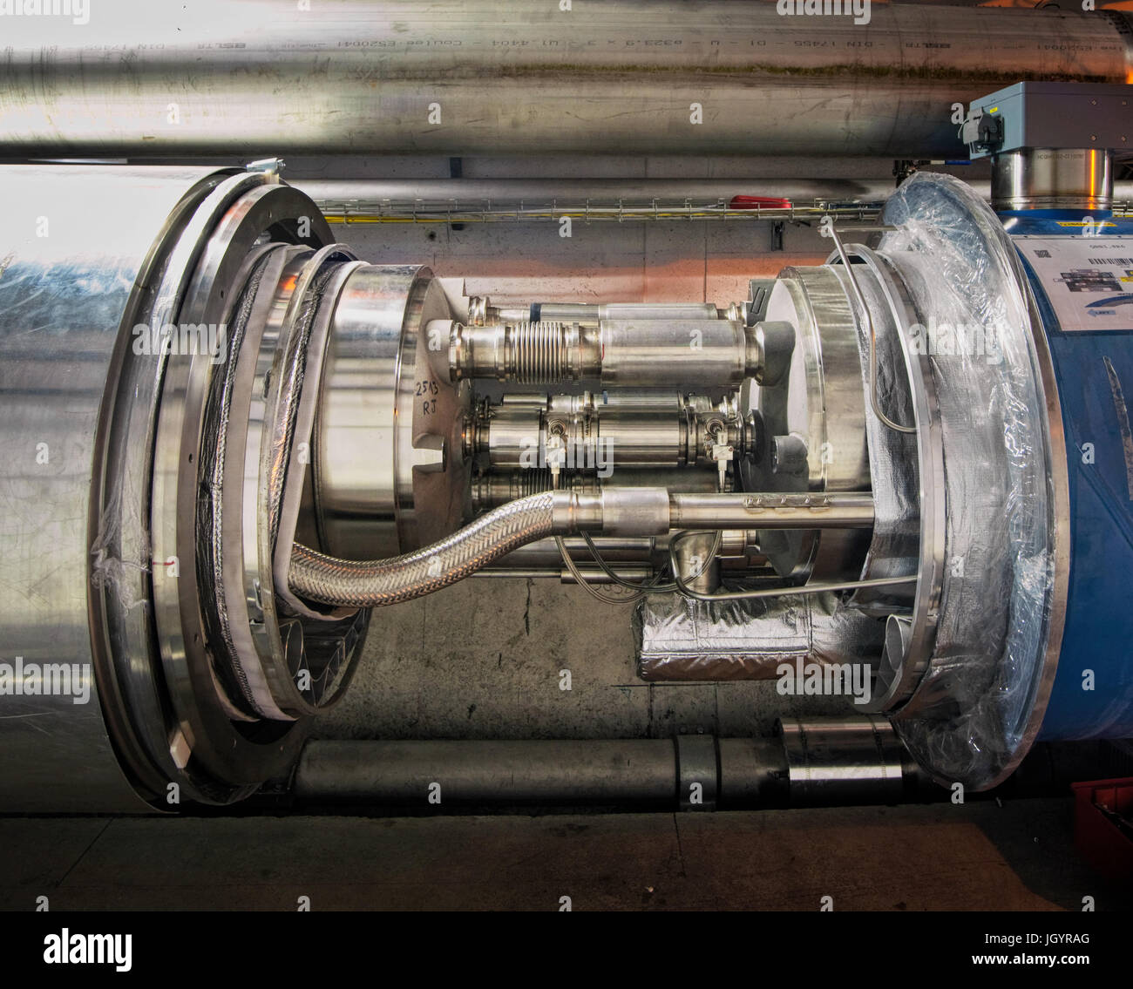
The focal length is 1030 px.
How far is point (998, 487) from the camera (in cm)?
147.1
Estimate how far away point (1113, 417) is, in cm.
143.0
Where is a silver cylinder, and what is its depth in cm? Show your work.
Position in the image: (770, 512)
Endpoints: (671, 510), (872, 512)
Size in pixels = √((872 − 671)² + (512 − 510)²) = 201 px
Physical size ≈ 29.5 cm
Depth = focal length × physical size ÷ size in pixels = 1030 × 29.5 ÷ 201 = 151.2 cm
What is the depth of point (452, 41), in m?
2.016
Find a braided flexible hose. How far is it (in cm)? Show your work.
Position in the image: (422, 561)
Endpoints: (299, 595), (553, 520)
Size in pixels = √((553 − 299)² + (595 − 520)²) = 265 px
Physical size ≈ 38.9 cm
Depth = focal length × physical size ÷ size in pixels = 1030 × 38.9 ÷ 265 = 151.2 cm
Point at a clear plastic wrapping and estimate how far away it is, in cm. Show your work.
Position in the image: (979, 482)
Endpoints: (961, 182), (993, 781)
Size in pixels = √((993 − 961)² + (781 − 182)²) = 600 px
Physical size ≈ 86.9 cm
Depth = focal length × physical size ÷ size in pixels = 1030 × 86.9 ÷ 600 = 149.2 cm
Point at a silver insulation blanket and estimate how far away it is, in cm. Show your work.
Position in the image: (748, 637)
Endpoints: (639, 639), (882, 633)
Size in pixels = √((882 − 639)² + (639 − 633)²) = 243 px
Physical size ≈ 43.3 cm
Depth = focal length × physical size ÷ size in pixels = 1030 × 43.3 ÷ 243 = 183.5 cm
